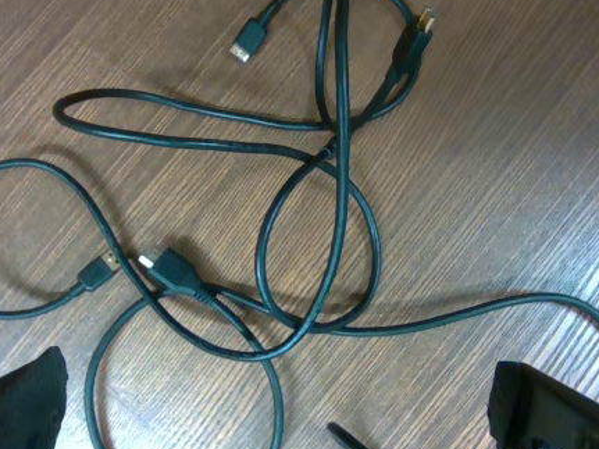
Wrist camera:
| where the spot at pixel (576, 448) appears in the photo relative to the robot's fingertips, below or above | below |
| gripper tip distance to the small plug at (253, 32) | 0.26 m |
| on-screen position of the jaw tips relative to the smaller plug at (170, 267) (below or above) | below |
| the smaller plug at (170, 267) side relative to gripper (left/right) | left |
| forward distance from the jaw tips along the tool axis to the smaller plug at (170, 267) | 0.17 m |
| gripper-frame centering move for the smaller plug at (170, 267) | 0.07 m to the left and 0.07 m down |
